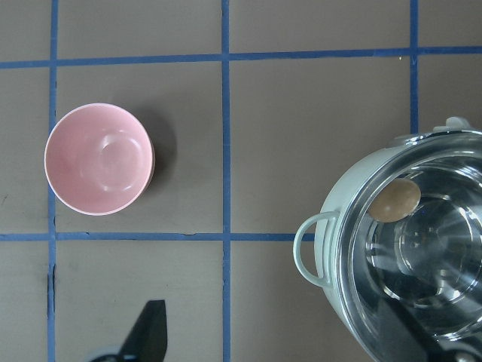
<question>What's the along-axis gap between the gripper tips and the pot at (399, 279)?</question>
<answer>It's 23.3 cm.</answer>
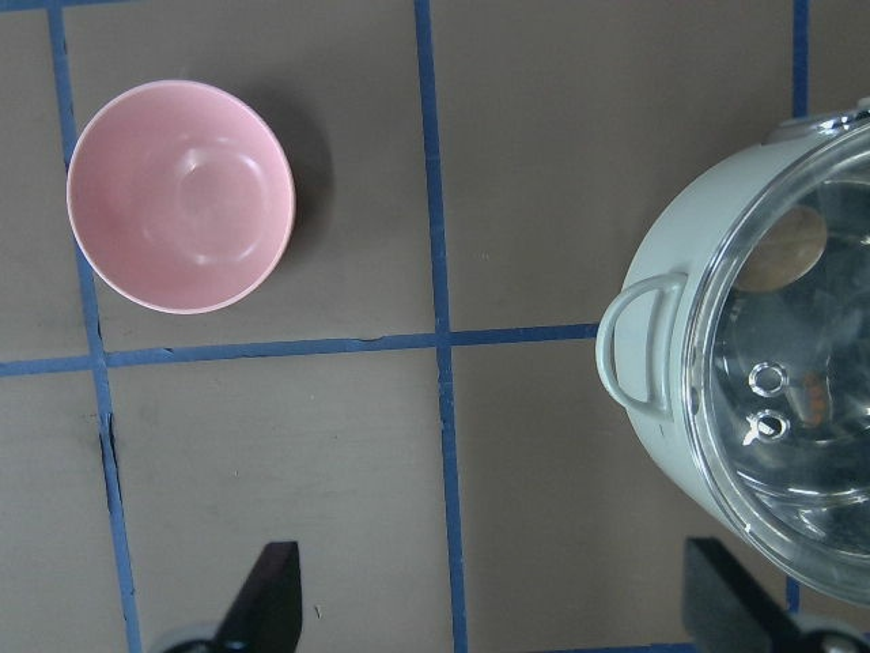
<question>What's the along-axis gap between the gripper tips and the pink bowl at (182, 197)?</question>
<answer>It's 26.8 cm.</answer>
